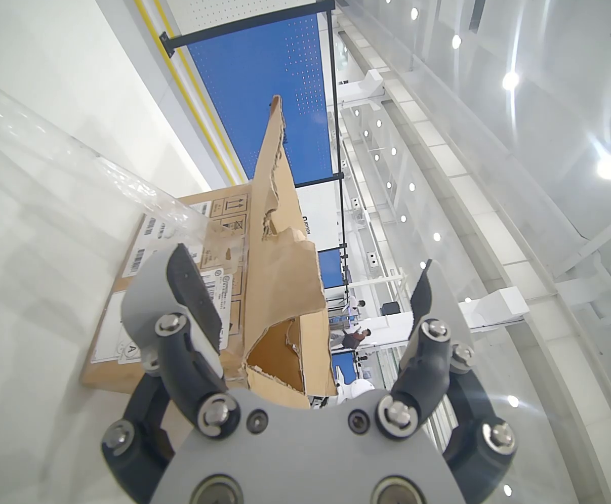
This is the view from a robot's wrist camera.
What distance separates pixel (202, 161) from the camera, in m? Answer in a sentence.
Looking through the camera, pixel (202, 161) is about 1.929 m away.
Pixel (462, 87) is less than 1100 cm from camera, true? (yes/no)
yes
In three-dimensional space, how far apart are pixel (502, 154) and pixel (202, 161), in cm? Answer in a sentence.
The segment joining pixel (502, 154) and pixel (202, 161) has a length of 585.6 cm.
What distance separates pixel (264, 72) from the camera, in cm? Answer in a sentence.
Seen from the camera, pixel (264, 72) lies at a depth of 182.7 cm.
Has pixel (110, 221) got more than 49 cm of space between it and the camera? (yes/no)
no
